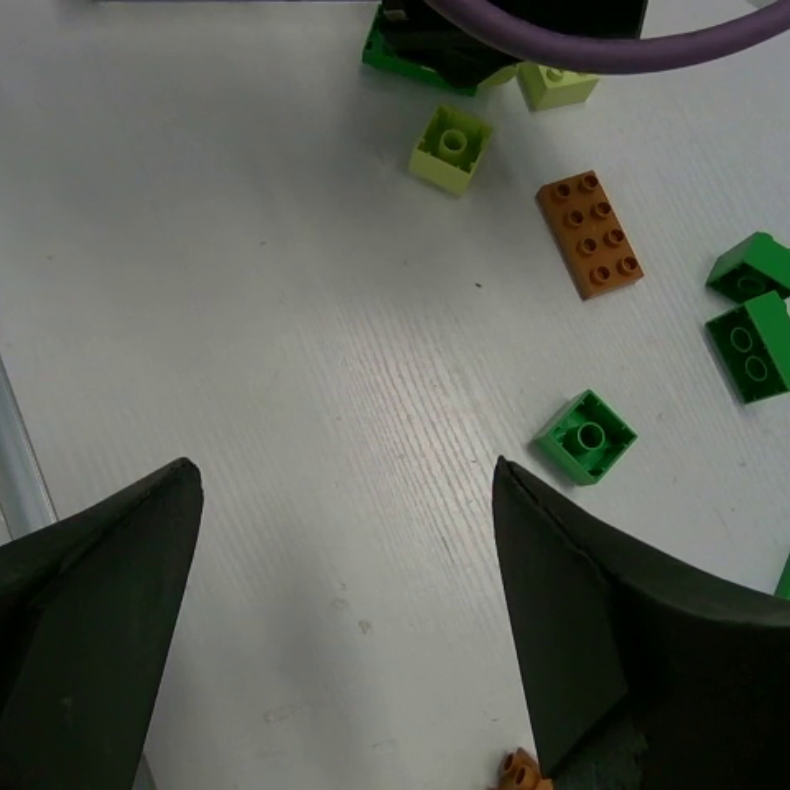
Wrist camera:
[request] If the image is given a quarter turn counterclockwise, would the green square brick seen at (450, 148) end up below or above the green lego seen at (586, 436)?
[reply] Below
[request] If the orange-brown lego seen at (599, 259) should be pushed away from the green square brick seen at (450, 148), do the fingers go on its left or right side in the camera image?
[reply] Left
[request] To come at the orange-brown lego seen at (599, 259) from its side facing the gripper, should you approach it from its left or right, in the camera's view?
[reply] Left
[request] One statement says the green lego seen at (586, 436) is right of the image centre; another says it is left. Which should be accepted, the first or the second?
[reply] The first
